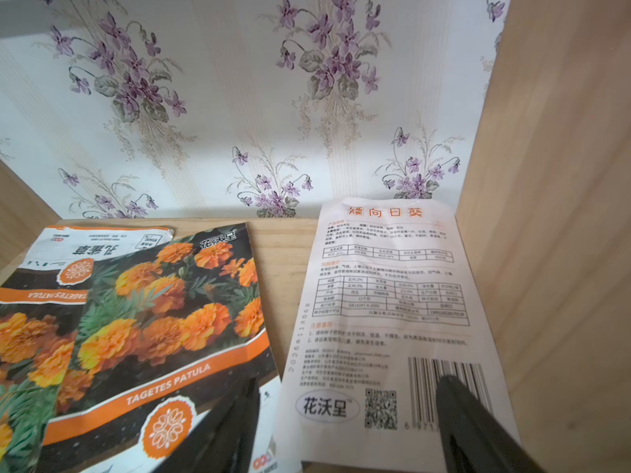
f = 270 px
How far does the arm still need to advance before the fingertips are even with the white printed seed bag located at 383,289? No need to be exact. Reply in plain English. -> Along where the gripper points, the separation between its tips and the white printed seed bag located at 383,289 is 8 centimeters.
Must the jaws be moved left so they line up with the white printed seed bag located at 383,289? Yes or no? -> no
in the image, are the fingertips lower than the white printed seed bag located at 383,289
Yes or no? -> Yes.
